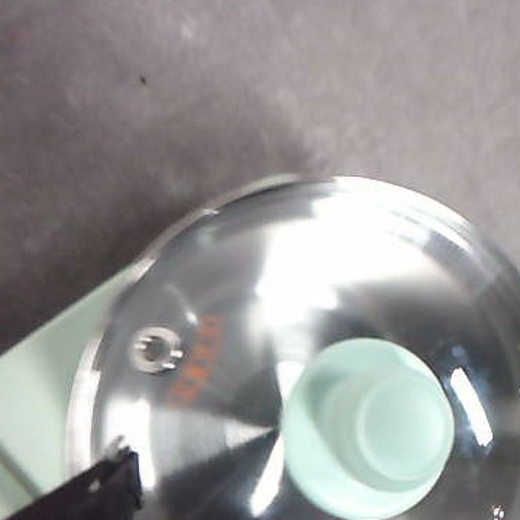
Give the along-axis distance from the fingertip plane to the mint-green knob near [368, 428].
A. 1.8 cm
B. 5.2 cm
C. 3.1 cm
C. 3.1 cm

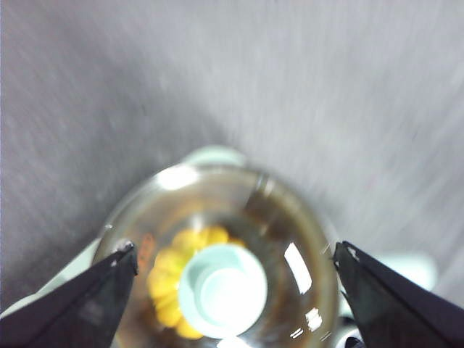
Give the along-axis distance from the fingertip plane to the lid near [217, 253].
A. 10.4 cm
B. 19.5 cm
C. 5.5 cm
C. 5.5 cm

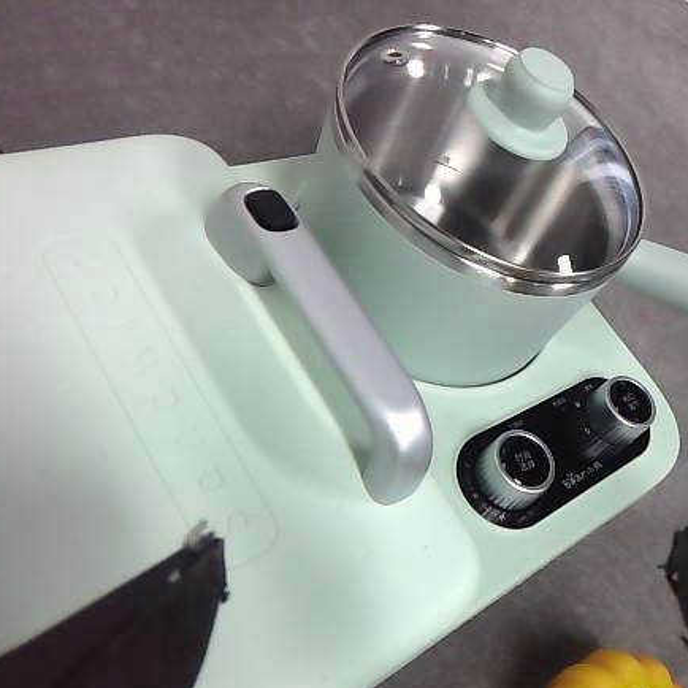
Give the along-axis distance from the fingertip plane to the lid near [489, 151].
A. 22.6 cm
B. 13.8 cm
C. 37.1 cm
A. 22.6 cm

